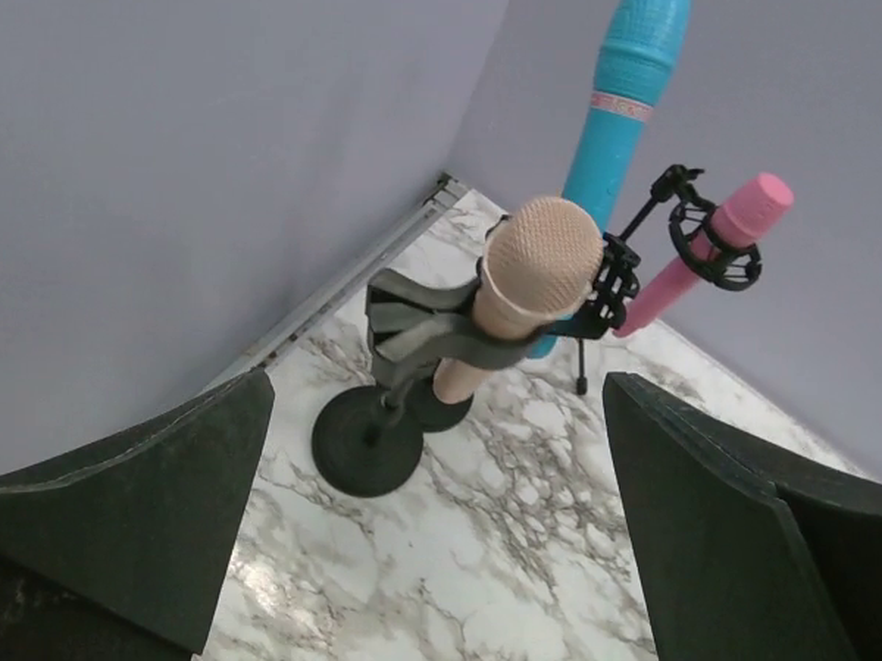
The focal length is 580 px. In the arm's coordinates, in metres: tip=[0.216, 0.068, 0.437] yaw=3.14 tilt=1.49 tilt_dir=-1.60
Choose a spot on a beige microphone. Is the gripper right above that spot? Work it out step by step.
Beige microphone: pixel (541, 257)
Spot straight below the gripper: (292, 614)
Offset right in the picture ≈ 0.048 m
Offset up in the picture ≈ 0.080 m
Picture right, in the arm's axes = (cos(yaw), sin(yaw)) = (cos(3.14), sin(3.14)) = (-1.000, 0.002)
Picture up, in the arm's axes = (-sin(yaw), cos(yaw)) = (-0.002, -1.000)
Move = offset right × picture right + offset up × picture up = 0.048 × (-1.000, 0.002) + 0.080 × (-0.002, -1.000) = (-0.048, -0.080) m
Target = tip + move = (0.216, 0.068) + (-0.048, -0.080) = (0.168, -0.012) m
Length of the move = √((-0.048)² + (-0.080)²) = 0.093 m
Lined up (within 0.02 m)? 0.093 ≥ 0.02, so no
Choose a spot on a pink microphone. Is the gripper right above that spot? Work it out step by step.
Pink microphone: pixel (757, 206)
Spot straight below the gripper: (292, 614)
Offset right in the picture ≈ 0.300 m
Offset up in the picture ≈ 0.274 m
Picture right, in the arm's axes = (cos(yaw), sin(yaw)) = (cos(3.14), sin(3.14)) = (-1.000, 0.002)
Picture up, in the arm's axes = (-sin(yaw), cos(yaw)) = (-0.002, -1.000)
Move = offset right × picture right + offset up × picture up = 0.300 × (-1.000, 0.002) + 0.274 × (-0.002, -1.000) = (-0.301, -0.273) m
Target = tip + move = (0.216, 0.068) + (-0.301, -0.273) = (-0.085, -0.205) m
Length of the move = √((-0.301)² + (-0.273)²) = 0.406 m
Lined up (within 0.02 m)? 0.406 ≥ 0.02, so no
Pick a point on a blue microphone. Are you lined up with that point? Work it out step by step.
Blue microphone: pixel (640, 50)
Spot straight below the gripper: (292, 614)
Offset right in the picture ≈ 0.111 m
Offset up in the picture ≈ 0.230 m
Picture right, in the arm's axes = (cos(yaw), sin(yaw)) = (cos(3.14), sin(3.14)) = (-1.000, 0.002)
Picture up, in the arm's axes = (-sin(yaw), cos(yaw)) = (-0.002, -1.000)
Move = offset right × picture right + offset up × picture up = 0.111 × (-1.000, 0.002) + 0.230 × (-0.002, -1.000) = (-0.111, -0.230) m
Target = tip + move = (0.216, 0.068) + (-0.111, -0.230) = (0.105, -0.162) m
Length of the move = √((-0.111)² + (-0.230)²) = 0.255 m
Lined up (within 0.02 m)? 0.255 ≥ 0.02, so no
